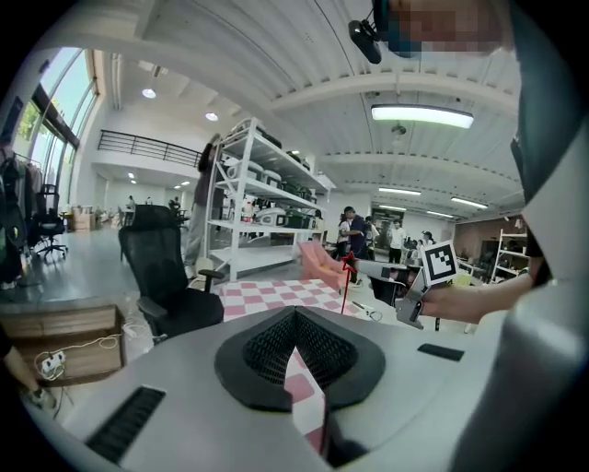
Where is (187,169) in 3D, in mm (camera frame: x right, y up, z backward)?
(-4591, 2939, -4813)

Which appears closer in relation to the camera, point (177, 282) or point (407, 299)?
point (407, 299)

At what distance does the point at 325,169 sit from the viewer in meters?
3.446

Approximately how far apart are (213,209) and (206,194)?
0.658 feet

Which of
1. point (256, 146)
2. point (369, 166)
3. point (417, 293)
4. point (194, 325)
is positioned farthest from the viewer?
point (369, 166)

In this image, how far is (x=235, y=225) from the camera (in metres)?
1.103

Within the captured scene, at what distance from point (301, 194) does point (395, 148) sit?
2.093m

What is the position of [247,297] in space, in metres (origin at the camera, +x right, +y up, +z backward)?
(-0.218, -0.283, -0.608)

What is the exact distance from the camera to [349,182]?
4.256 metres

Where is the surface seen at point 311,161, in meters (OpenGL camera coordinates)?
(0.392, 1.645, -2.813)

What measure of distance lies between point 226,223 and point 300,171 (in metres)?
1.219

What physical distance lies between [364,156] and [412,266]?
325.5 cm

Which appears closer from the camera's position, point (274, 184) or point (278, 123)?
point (274, 184)

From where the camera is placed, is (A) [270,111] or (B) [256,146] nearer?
(B) [256,146]

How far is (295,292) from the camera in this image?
2.400ft

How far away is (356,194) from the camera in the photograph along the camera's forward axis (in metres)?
4.433

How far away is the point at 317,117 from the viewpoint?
183.0 centimetres

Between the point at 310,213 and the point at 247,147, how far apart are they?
2.125 m

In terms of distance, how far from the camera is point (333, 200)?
484.9 cm

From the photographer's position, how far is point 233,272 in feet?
3.802

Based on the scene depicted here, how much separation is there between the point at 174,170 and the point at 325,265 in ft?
22.293

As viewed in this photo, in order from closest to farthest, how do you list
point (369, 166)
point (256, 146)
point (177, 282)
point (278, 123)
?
point (177, 282) < point (256, 146) < point (278, 123) < point (369, 166)

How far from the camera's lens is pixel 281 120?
72.74 inches
